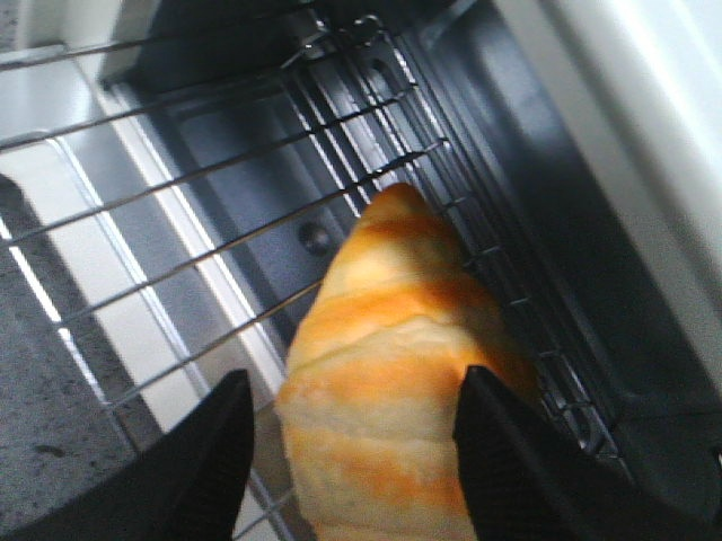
Please identify which of the surface at (607, 386) and the surface at (134, 461) is nearest the camera. Answer in JSON.
Answer:
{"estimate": "surface at (134, 461)"}
How far away does the surface at (577, 230) sit from the point where this was shot, in mm? Answer in JSON.
Answer:
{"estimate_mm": 286}
Judging from the image, how far is the surface at (648, 446) from the surface at (577, 230), in mm? Answer in JSON.
Answer:
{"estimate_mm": 111}
Find out if the surface at (628, 62) is farther than 100mm from the camera
Answer in JSON.
Answer:
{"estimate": false}
Need the farther of the surface at (648, 446) and the surface at (715, 127) from the camera. Answer in JSON.
Answer:
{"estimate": "surface at (648, 446)"}
What depth would a depth sensor at the camera report for the surface at (702, 200), in mm? Answer in JSON.
Answer:
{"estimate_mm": 66}
